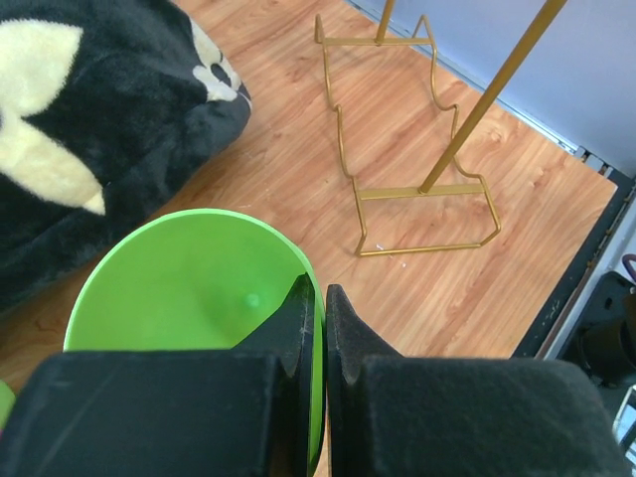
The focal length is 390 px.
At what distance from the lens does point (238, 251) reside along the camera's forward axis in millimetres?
159

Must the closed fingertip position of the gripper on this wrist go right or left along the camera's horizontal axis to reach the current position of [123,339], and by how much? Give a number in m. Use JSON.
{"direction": "left", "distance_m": 0.075}

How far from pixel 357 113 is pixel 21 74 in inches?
14.57

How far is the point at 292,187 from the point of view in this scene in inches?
18.17

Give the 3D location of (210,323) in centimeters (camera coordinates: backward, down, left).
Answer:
(-18.4, 3.9, 5.4)

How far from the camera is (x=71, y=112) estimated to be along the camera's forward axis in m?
0.250

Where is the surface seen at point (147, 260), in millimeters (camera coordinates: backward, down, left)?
(-143, 7, 66)

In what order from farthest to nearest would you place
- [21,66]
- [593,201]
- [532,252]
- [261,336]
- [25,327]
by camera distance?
[593,201]
[532,252]
[25,327]
[21,66]
[261,336]

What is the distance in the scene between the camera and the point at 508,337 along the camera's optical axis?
1.351ft

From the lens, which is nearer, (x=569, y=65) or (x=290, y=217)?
(x=290, y=217)

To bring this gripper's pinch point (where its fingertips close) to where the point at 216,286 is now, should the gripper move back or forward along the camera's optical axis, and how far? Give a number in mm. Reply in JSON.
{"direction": "forward", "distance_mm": 28}

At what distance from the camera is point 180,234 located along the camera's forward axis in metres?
0.142

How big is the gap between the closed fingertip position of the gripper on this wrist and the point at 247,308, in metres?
0.058

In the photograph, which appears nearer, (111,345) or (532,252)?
(111,345)

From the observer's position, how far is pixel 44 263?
0.897 feet

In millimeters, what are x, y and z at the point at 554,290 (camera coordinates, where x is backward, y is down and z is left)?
(-441, 56, -264)

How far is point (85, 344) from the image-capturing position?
0.127 metres

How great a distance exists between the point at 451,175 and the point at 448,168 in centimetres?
1.0

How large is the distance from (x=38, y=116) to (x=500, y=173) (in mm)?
482

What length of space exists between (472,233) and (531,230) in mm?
77

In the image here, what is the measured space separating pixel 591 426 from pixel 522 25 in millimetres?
646

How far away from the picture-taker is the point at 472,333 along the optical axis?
1.344 feet

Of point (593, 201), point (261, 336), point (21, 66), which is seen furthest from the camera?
point (593, 201)

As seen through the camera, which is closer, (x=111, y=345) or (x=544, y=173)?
(x=111, y=345)

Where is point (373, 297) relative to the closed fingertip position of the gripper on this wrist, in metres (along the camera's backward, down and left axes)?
(-0.266, 0.041, -0.053)

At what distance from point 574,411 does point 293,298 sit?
3.71 inches

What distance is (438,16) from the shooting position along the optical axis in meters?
0.609
